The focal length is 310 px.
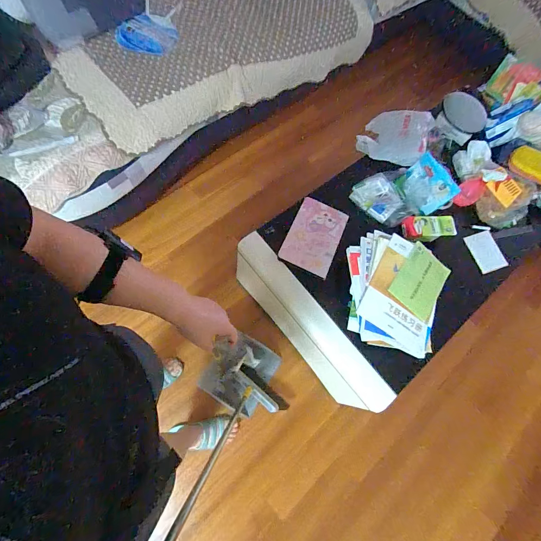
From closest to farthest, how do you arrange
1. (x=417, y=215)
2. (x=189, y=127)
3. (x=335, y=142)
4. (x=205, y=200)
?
(x=417, y=215), (x=189, y=127), (x=205, y=200), (x=335, y=142)

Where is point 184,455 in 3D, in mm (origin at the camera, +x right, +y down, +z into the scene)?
(-317, 686, 1149)

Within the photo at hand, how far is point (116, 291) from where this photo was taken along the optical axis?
0.417 metres

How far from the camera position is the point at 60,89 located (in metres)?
1.165

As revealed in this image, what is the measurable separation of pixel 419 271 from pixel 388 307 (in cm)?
15.5

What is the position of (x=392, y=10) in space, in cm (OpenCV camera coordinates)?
(64.9, -138.6, 165.0)

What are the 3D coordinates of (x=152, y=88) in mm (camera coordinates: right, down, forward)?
(-452, -695, 1185)

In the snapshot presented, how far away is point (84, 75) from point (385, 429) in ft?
6.305

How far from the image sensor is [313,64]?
1.488m

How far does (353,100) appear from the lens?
1944 millimetres

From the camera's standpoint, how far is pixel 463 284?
1.173 metres

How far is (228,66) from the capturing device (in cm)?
131.1

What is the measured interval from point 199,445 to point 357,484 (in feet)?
2.242

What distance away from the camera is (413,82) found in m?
1.863

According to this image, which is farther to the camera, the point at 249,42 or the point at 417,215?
the point at 249,42

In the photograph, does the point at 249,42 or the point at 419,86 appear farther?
the point at 419,86

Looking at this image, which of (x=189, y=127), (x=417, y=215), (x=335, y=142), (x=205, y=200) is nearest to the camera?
(x=417, y=215)

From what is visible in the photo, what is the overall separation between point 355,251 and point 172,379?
883 millimetres

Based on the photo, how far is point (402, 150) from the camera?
1207mm

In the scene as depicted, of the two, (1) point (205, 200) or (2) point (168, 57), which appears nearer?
(2) point (168, 57)

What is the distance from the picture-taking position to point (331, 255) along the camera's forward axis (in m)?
1.070

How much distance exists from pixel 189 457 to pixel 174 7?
1.872 meters

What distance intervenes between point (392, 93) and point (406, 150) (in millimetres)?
964
